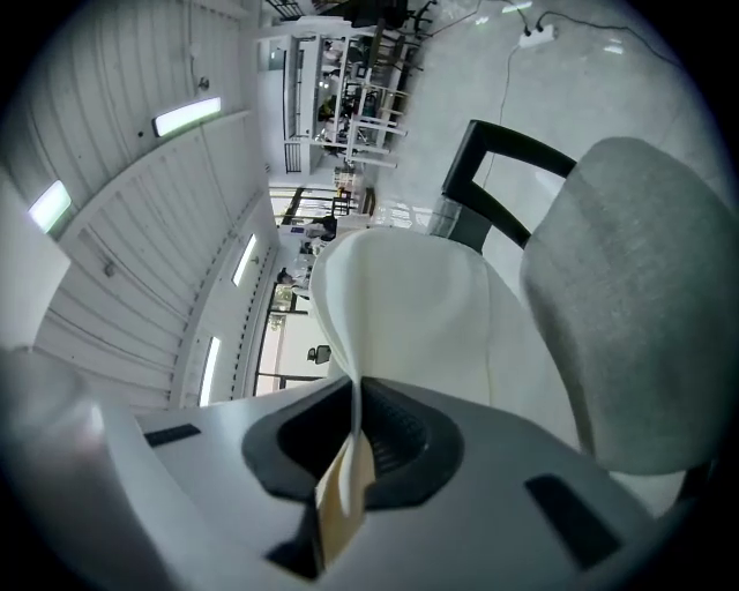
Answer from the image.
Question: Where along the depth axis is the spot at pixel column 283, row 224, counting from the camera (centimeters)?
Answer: about 523.4 cm

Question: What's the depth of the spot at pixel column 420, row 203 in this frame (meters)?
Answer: about 1.483 m

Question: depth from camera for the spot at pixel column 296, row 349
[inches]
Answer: about 151.2 in

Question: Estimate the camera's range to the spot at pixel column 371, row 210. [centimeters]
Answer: about 353.8 cm

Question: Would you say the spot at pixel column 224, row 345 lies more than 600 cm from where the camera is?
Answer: no

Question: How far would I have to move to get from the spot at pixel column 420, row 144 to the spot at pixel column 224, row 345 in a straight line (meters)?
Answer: about 4.228 m

